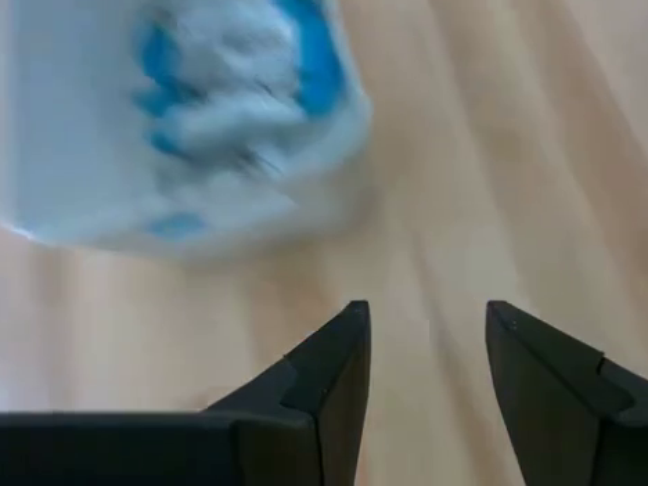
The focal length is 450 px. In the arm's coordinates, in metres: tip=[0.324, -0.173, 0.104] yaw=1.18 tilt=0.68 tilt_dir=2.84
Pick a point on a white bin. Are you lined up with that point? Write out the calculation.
White bin: pixel (85, 195)
Spot straight below the gripper: (429, 355)
Offset right in the image ≈ -0.151 m
Offset up in the image ≈ 0.067 m
Image right, in the arm's axes = (cos(yaw), sin(yaw)) = (cos(1.18), sin(1.18)) = (0.381, 0.925)
Image up, in the arm's axes = (-sin(yaw), cos(yaw)) = (-0.925, 0.381)
Move = offset right * image right + offset up * image up = -0.151 * (0.381, 0.925) + 0.067 * (-0.925, 0.381) = (-0.120, -0.114) m
Target = tip + move = (0.324, -0.173) + (-0.120, -0.114) = (0.204, -0.287) m
Length of the move = sqrt((-0.120)^2 + (-0.114)^2) = 0.166 m
Lined up (within 0.02 m)? 0.166 >= 0.02, so no
